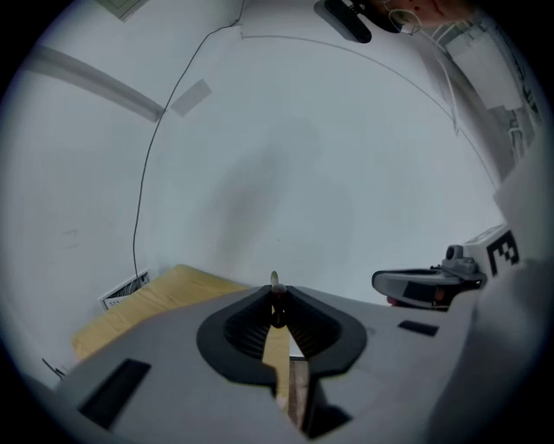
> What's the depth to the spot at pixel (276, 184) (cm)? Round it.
52 cm
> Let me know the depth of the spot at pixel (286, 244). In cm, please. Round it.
56 cm
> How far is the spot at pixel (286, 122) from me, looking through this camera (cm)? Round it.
47 cm
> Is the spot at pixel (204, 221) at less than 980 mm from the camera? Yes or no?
yes
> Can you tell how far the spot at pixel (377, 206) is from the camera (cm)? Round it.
51 cm
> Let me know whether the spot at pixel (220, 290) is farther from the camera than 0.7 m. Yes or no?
no
